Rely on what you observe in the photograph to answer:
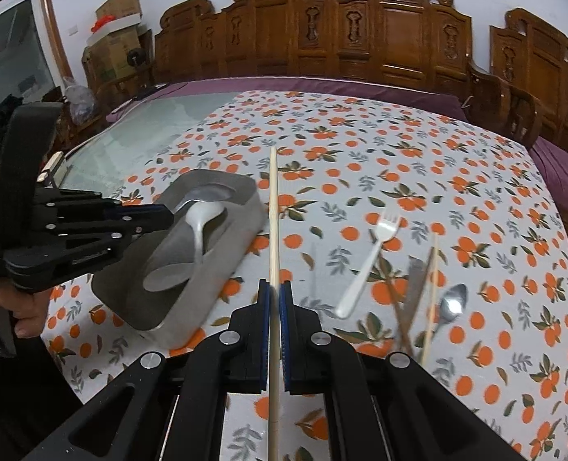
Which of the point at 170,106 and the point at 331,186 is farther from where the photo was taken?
the point at 170,106

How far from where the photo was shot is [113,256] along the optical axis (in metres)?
0.139

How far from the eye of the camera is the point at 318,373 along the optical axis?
0.069m

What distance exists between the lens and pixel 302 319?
0.095 metres

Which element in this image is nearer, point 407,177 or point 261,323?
point 261,323

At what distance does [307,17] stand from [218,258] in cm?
135.5

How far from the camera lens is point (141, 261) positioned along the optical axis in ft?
0.916

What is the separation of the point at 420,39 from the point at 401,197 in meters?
1.077

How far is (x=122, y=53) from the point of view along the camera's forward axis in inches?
49.54

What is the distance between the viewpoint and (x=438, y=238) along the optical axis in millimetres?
268

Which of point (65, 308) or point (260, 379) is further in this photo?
point (65, 308)

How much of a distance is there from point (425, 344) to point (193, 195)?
1.069ft

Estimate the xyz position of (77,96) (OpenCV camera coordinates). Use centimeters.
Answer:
(-151.7, -99.1, 118.6)

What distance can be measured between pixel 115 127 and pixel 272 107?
24.12 inches

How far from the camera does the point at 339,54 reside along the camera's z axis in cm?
101.3

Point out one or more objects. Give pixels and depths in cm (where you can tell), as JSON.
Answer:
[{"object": "white plastic fork", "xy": [370, 262], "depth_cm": 25.9}, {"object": "tray", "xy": [235, 262], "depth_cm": 26.7}, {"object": "metal spoon", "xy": [452, 303], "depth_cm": 19.9}, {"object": "pale chopstick", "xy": [274, 213]}]

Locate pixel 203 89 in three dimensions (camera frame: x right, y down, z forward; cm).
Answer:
(-44.7, -79.1, 120.3)

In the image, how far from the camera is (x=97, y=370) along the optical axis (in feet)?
0.623
